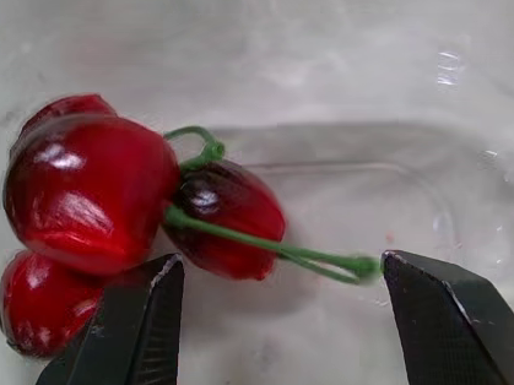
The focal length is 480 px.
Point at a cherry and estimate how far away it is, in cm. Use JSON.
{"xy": [92, 179], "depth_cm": 9.0}
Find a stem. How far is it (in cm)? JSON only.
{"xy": [212, 152], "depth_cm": 12.4}
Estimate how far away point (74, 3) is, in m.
0.14
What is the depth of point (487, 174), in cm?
12.6
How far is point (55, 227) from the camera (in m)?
0.09
